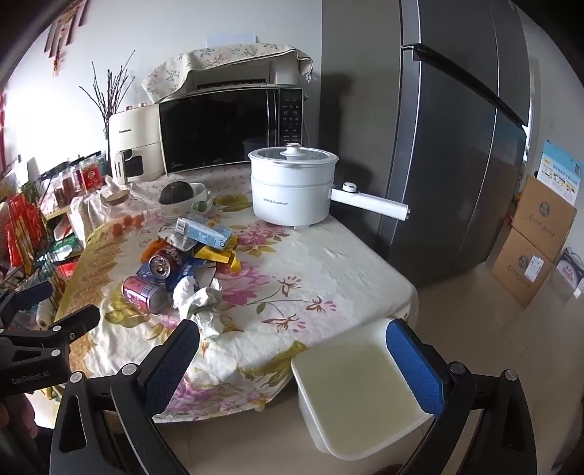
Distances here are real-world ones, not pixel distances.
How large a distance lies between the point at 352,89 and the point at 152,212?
0.789m

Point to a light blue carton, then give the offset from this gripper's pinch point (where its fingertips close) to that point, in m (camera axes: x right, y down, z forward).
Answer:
(204, 231), offset (-0.181, -0.089, 0.301)

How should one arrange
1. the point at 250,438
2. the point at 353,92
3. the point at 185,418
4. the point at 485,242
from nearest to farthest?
the point at 185,418, the point at 250,438, the point at 353,92, the point at 485,242

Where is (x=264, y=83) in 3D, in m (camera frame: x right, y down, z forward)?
(-0.096, -0.578, 0.582)

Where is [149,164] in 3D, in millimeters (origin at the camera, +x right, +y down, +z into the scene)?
(-514, -327, 631)

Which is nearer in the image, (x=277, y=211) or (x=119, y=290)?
(x=119, y=290)

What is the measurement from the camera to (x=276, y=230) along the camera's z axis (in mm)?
563

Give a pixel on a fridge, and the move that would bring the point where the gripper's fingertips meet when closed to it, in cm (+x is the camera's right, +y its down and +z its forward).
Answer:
(456,145), offset (44.6, -34.2, 31.3)

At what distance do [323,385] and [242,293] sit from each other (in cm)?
21.3

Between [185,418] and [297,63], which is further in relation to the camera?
[297,63]

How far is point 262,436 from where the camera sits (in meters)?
0.413

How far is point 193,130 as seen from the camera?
548mm

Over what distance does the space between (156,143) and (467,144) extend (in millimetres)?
1005

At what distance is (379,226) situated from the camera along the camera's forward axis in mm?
629

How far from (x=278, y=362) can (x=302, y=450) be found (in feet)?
1.040

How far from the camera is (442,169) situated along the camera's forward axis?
18.86 inches

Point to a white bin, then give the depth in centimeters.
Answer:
(360, 387), 38.0 centimeters

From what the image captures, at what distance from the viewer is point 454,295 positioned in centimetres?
77.8

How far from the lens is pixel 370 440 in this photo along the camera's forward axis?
0.237 metres

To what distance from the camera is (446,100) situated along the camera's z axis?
35.7 cm
